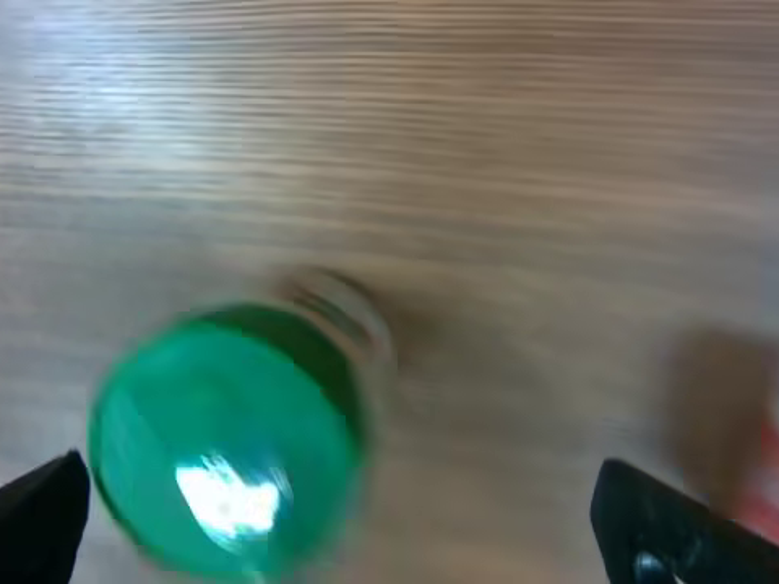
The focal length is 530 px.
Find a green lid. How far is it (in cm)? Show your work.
Position in the image: (228, 432)
Edges: (91, 442), (362, 442)
Size in pixels = 362 - 91 = 271 px
Real size ~ 6.4 cm
Distance from the camera = focal length * real size / size in pixels = 530 * 6.4 / 271 = 12.5 cm
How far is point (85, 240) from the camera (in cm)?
20.7
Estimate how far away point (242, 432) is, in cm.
11.4
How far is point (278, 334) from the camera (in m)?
0.120
